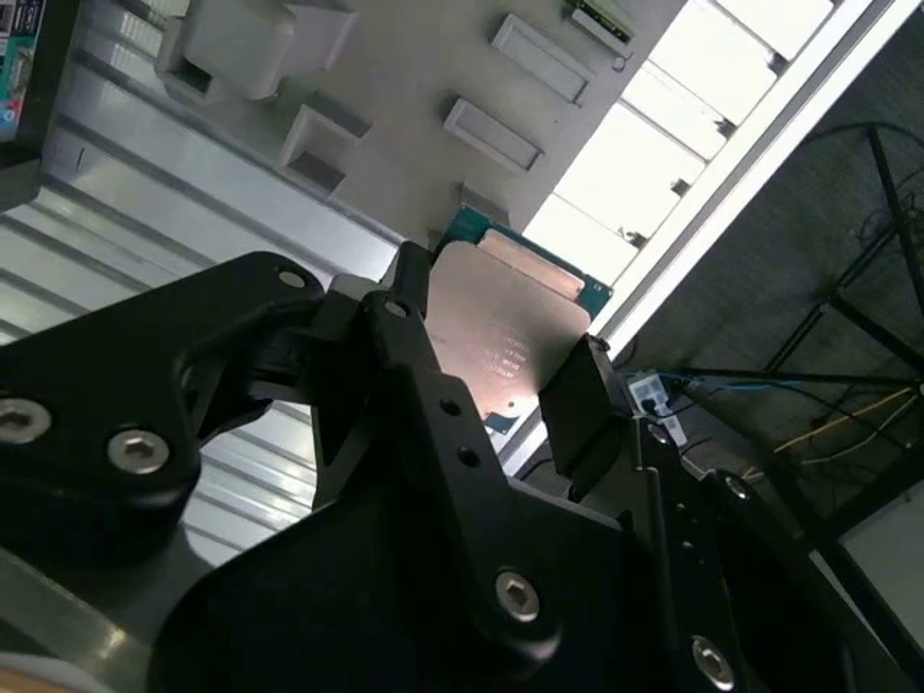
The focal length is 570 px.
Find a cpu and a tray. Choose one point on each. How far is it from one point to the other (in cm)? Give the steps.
Cpu: pixel (506, 340), depth ≈ 14.5 cm
Tray: pixel (420, 59), depth ≈ 30.6 cm
Gap in the image plane ≈ 15.5 cm
Depth gap = 30.6 - 14.5 = 16.1 cm
Total distance = sqrt(gap in the image plane^2 + depth gap^2) = sqrt(15.5^2 + 16.1^2) = 22.3 cm
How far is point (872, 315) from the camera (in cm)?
126.1
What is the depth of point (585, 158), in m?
0.335
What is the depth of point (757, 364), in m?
1.338
